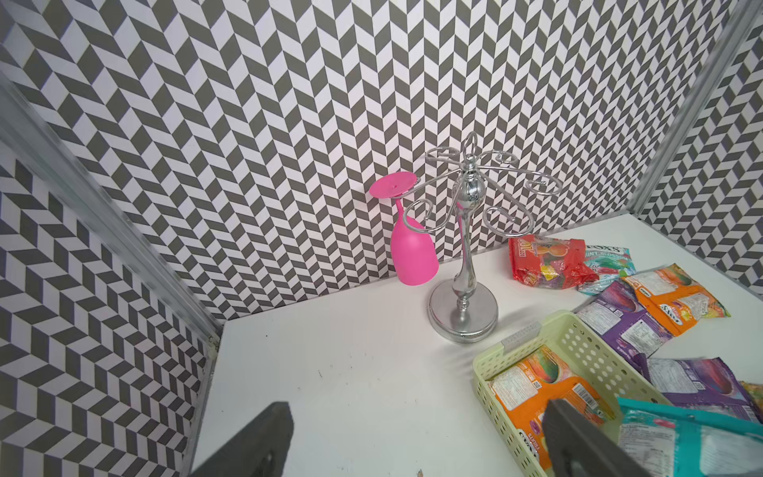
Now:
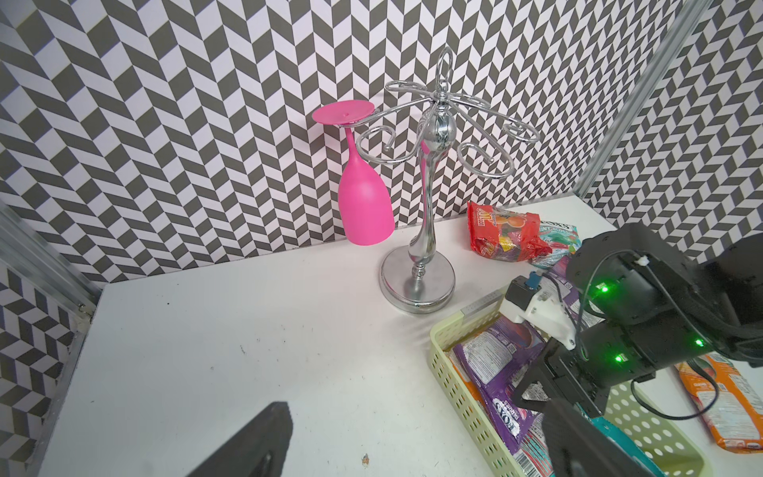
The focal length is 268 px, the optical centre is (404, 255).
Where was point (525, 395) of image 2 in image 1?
hidden
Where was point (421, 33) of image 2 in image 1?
[454, 105]
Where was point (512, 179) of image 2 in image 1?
[554, 206]
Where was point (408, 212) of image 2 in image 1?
[452, 247]
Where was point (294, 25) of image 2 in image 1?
[354, 123]
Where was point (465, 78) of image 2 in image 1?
[496, 130]
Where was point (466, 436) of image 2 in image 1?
[511, 460]
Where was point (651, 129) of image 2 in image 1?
[710, 142]
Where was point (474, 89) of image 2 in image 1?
[506, 136]
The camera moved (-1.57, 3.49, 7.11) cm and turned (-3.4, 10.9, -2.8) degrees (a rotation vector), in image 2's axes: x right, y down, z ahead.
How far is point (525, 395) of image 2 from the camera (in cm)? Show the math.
Match in image 1: hidden, so can't triangulate
Depth by eye ≈ 34.2 cm
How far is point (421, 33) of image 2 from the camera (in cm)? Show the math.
Match in image 1: (454, 105)
Lens distortion: small, but non-square pixels can throw off triangulation
Depth by eye ≈ 39.1 cm
